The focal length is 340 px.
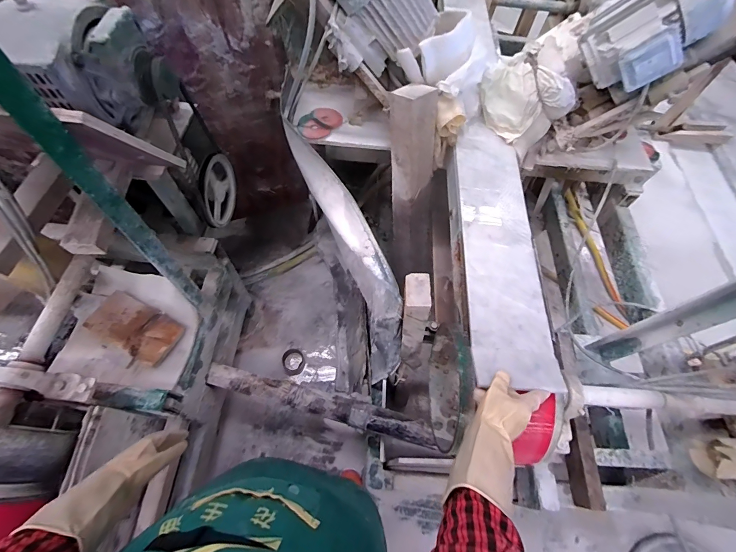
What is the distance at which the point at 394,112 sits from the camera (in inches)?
31.35

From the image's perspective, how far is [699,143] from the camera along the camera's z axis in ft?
6.188

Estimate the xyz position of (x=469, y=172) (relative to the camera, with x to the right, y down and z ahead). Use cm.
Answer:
(23.8, -24.2, 80.1)

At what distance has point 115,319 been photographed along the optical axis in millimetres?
889

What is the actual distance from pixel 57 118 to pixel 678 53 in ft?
3.515

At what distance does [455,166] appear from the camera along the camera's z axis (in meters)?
0.821

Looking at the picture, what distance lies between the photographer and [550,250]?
5.115 feet

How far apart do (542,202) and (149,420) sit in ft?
5.467

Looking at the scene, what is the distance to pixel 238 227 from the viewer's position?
1.509 meters

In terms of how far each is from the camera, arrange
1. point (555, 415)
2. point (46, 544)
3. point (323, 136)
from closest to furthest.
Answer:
point (46, 544), point (555, 415), point (323, 136)

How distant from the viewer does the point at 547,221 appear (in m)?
1.585

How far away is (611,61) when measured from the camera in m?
0.730

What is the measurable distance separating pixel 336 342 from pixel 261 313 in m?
0.331

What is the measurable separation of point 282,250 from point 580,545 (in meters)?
1.504

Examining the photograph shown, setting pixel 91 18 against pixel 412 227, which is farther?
pixel 412 227

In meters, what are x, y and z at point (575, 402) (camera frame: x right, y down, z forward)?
(0.415, 0.253, 0.685)

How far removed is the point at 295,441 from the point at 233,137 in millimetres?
1065

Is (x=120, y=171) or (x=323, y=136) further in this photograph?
(x=323, y=136)

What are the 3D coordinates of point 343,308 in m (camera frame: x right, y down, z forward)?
(-0.103, 0.134, 1.427)

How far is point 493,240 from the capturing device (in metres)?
0.700

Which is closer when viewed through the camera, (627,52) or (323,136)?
(627,52)

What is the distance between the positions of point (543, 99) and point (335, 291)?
0.978 meters

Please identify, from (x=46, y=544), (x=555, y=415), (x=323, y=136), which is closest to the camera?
(x=46, y=544)
